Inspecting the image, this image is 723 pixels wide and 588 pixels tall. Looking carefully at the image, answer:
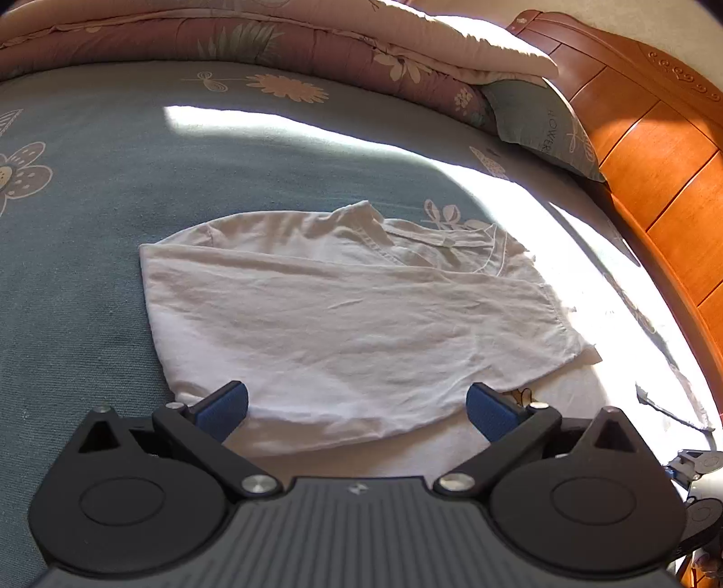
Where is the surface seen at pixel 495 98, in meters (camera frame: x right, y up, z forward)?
(0.352, 0.531, 0.697)

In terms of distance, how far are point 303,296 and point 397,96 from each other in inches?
25.56

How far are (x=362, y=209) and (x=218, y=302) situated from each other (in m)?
0.162

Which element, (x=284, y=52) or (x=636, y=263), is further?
(x=636, y=263)

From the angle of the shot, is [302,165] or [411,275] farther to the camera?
[302,165]

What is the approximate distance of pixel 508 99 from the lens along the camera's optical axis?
2.216 ft

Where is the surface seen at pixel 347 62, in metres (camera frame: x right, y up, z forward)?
(-0.023, 0.516, 0.581)

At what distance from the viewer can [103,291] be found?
172 mm

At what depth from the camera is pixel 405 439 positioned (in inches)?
7.57

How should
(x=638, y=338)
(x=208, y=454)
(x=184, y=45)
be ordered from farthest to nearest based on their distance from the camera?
(x=184, y=45) > (x=638, y=338) > (x=208, y=454)

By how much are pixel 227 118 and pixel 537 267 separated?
1.417ft

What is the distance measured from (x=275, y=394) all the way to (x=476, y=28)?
994mm

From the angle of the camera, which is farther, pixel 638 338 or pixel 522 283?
pixel 638 338

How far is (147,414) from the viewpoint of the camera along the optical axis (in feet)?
0.473

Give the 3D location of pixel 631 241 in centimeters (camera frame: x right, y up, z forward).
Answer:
(76.3, 17.9, 70.2)

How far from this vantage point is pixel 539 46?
0.940 metres

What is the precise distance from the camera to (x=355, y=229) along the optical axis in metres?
0.298

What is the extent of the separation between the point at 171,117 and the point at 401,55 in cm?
56.6

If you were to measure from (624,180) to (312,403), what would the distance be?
3.471ft

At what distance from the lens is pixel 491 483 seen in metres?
0.061

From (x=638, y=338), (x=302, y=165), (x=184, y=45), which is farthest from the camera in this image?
(x=184, y=45)

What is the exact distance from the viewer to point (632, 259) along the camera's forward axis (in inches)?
25.43

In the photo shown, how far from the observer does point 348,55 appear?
1.879ft
